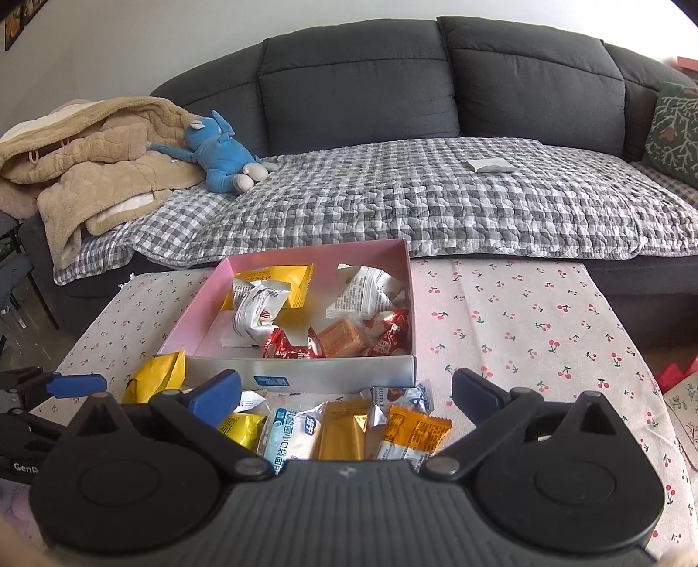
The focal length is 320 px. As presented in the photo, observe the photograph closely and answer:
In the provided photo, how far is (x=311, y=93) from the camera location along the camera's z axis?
0.794m

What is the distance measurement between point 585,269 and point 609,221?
0.097 metres

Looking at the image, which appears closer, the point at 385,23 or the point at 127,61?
the point at 385,23

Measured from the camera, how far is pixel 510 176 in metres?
0.454

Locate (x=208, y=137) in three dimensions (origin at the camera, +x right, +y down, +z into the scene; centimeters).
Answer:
(-37.7, -43.7, 75.7)

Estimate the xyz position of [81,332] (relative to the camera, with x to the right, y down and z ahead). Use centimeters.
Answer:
(-82.1, 11.2, 75.3)

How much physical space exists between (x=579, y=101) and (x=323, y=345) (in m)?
0.972

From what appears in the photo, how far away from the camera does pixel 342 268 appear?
0.363 meters

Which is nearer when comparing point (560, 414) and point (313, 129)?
point (560, 414)

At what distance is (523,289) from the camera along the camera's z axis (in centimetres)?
35.0

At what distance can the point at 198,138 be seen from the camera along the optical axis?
756mm

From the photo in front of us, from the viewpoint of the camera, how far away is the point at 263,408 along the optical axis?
26.2cm

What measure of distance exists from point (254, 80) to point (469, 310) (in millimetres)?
963

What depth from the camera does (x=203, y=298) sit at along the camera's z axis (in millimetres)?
374

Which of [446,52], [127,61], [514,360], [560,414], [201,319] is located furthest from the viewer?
[127,61]

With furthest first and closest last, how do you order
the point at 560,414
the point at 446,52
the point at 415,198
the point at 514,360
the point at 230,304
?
the point at 446,52
the point at 415,198
the point at 230,304
the point at 514,360
the point at 560,414

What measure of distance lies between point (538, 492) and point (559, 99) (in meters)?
1.009

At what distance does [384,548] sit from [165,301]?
1.674 ft

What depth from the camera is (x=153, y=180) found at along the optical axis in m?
0.700

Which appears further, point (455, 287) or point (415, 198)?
point (415, 198)

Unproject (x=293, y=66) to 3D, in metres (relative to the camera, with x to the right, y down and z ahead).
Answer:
(-0.159, -0.688, 0.788)

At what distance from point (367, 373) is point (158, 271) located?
0.498m

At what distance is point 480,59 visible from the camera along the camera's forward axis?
2.201ft
